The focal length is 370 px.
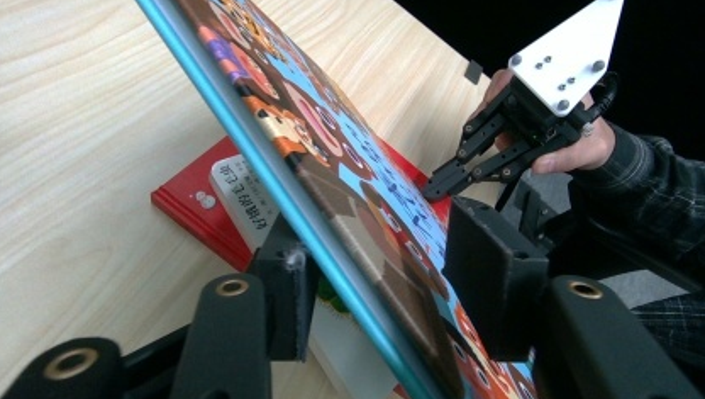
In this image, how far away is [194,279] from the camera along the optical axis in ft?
0.731

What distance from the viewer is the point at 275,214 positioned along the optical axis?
233 mm

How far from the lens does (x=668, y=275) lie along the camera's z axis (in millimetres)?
442

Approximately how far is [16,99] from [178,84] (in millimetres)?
98

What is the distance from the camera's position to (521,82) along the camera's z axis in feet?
0.912

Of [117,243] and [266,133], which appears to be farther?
[117,243]

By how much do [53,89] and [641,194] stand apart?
50.2cm

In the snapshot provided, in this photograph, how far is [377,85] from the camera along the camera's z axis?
39.4cm

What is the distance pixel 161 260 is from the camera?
220mm

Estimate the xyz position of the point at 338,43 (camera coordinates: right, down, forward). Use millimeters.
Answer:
(-16, -169, 399)

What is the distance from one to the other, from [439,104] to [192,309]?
33.7 centimetres

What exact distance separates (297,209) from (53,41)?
0.292 m

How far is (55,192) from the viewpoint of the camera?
0.212 m

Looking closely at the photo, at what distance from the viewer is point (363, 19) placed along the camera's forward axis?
0.442 meters

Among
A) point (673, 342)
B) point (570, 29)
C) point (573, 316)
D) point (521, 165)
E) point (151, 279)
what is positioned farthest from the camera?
point (673, 342)

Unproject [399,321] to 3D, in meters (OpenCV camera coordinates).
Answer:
(0.009, 0.024, 0.071)

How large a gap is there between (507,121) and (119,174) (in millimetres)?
290

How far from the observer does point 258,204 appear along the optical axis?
23.4 centimetres

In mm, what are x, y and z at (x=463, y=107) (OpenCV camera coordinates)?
(135, -111, 447)

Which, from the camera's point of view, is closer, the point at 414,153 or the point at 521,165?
the point at 521,165

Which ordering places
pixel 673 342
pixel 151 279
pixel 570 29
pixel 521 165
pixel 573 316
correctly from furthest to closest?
pixel 673 342 > pixel 521 165 > pixel 570 29 > pixel 151 279 > pixel 573 316

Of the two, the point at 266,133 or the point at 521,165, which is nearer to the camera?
the point at 266,133

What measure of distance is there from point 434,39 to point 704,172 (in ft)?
1.083
